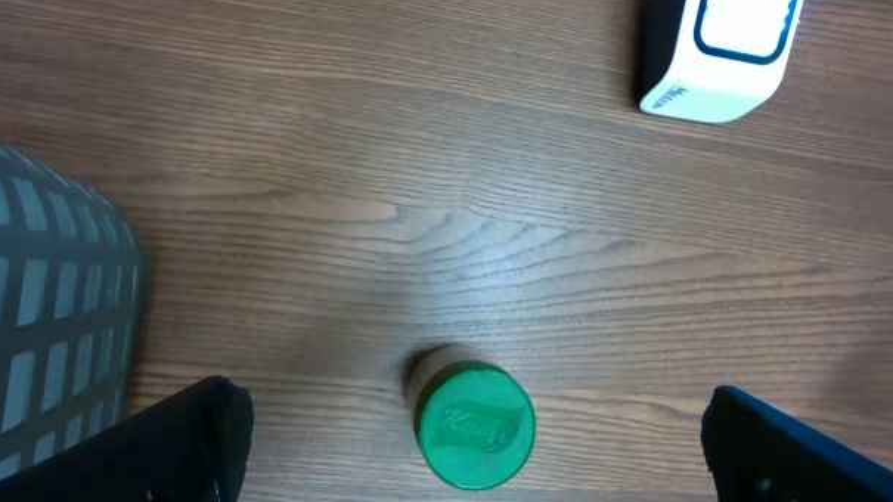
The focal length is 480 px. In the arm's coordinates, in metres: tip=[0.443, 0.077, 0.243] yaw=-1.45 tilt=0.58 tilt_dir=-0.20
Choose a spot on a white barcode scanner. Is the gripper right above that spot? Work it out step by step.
White barcode scanner: at (723, 14)
Spot straight below the gripper: (396, 317)
Error right in the picture: about 0.211 m
Error up in the picture: about 0.210 m
Picture right, in the arm's axes = (cos(yaw), sin(yaw)) = (cos(-1.45), sin(-1.45)) = (0.121, -0.993)
Picture up, in the arm's axes = (-sin(yaw), cos(yaw)) = (0.993, 0.121)
Move = error right * picture right + error up * picture up = 0.211 * (0.121, -0.993) + 0.210 * (0.993, 0.121) = (0.234, -0.184) m
New position = tip + move = (0.443, 0.077) + (0.234, -0.184) = (0.677, -0.107) m
Distance to move = sqrt(0.234^2 + (-0.184)^2) = 0.298 m
Lined up (within 0.02 m)? 0.298 >= 0.02, so no
